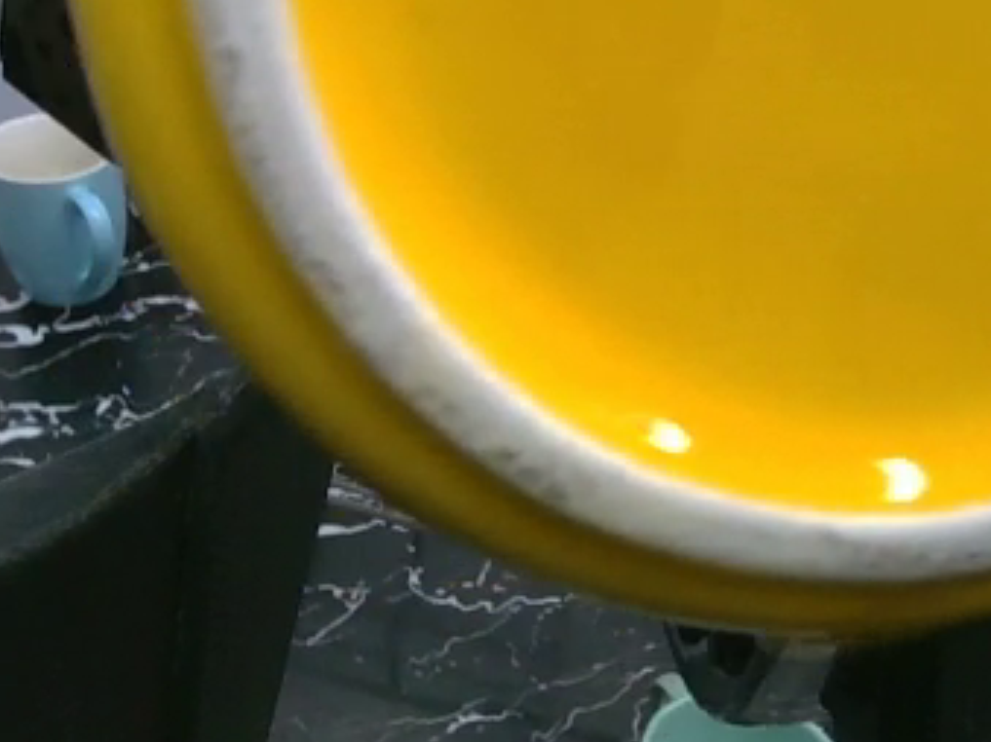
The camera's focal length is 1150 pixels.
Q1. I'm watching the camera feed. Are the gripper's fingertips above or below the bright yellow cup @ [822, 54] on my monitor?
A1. below

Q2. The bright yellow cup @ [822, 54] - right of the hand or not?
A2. yep

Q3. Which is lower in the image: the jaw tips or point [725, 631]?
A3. point [725, 631]

